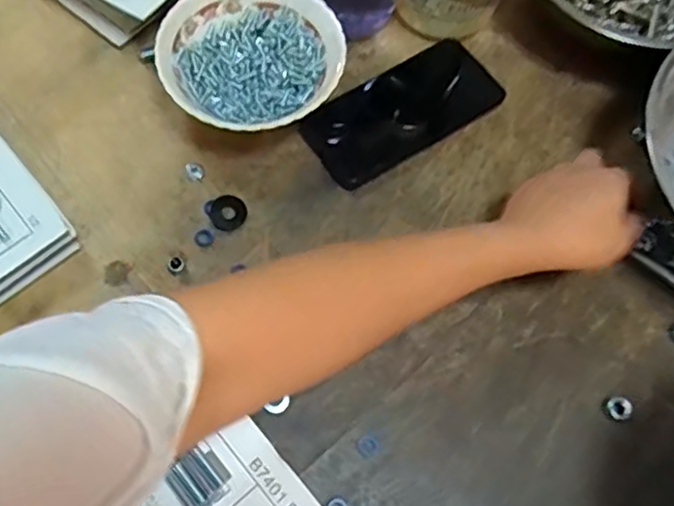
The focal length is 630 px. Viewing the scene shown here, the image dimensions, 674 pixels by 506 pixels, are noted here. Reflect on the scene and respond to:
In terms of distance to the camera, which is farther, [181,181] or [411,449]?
[181,181]

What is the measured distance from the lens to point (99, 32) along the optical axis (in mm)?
543

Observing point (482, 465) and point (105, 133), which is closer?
point (482, 465)

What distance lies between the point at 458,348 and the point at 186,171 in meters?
0.253

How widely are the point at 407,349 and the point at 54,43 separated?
406mm

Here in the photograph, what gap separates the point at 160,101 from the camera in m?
0.531

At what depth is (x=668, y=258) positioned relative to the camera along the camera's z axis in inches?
20.30

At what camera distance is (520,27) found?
59.8 centimetres

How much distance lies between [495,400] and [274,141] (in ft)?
0.875

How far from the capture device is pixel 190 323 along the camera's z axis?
0.287 metres

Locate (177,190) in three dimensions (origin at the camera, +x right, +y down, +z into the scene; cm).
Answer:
(-13.1, -5.1, 49.8)

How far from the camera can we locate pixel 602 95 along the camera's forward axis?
57.8 cm

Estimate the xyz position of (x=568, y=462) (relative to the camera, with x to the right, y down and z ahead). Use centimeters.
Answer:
(15.7, 14.5, 46.4)

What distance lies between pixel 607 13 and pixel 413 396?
37.1 centimetres

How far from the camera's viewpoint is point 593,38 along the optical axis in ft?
1.941

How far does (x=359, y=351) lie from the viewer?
35.9 centimetres

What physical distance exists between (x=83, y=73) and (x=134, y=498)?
0.396m

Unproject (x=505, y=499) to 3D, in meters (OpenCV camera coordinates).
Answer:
(0.111, 0.167, 0.447)

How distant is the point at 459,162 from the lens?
54.2 centimetres

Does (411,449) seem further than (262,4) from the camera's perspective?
No

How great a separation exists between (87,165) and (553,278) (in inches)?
15.03
